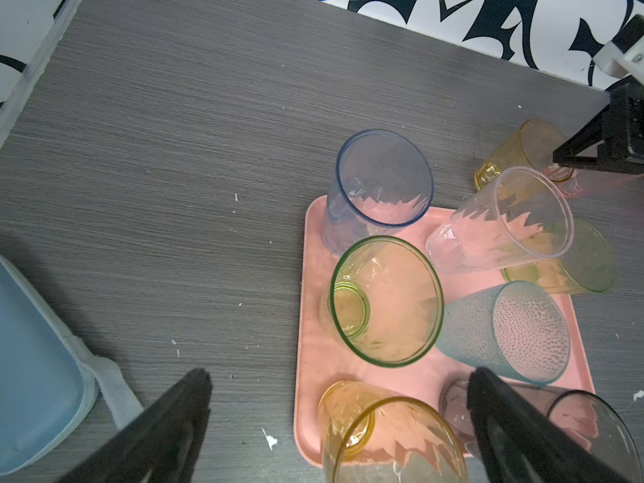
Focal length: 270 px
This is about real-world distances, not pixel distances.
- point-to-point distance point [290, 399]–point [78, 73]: 440 millimeters
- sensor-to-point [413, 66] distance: 457 millimeters
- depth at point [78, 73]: 343 millimeters
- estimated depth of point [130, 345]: 275 millimeters
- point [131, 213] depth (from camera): 309 millimeters
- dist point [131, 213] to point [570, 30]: 801 millimeters
